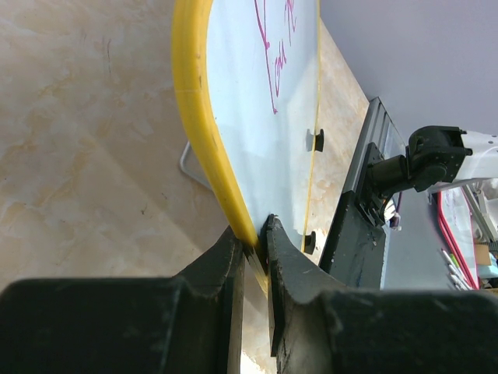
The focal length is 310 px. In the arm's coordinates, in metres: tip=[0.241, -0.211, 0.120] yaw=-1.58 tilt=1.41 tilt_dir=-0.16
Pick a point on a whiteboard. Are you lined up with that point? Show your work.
Whiteboard: at (261, 50)
Going straight down, the gripper lands at: (154, 263)
Error right in the picture ≈ -0.042 m, after correcting for the viewing angle (in raw pixels, the point is right of the landing spot)
Error up in the picture ≈ 0.044 m
Picture right, in the arm's axes = (cos(yaw), sin(yaw)) = (cos(-1.58), sin(-1.58)) = (-0.009, -1.000)
Picture up, in the arm's axes = (-sin(yaw), cos(yaw)) = (1.000, -0.009)
Move = error right × picture right + error up × picture up = -0.042 × (-0.009, -1.000) + 0.044 × (1.000, -0.009) = (0.044, 0.042) m
Goal = tip + move = (0.241, -0.211) + (0.044, 0.042) = (0.285, -0.169) m
Length of the move = √(0.044² + 0.042²) = 0.061 m
Lined up (within 0.02 m)? 0.061 ≥ 0.02, so no
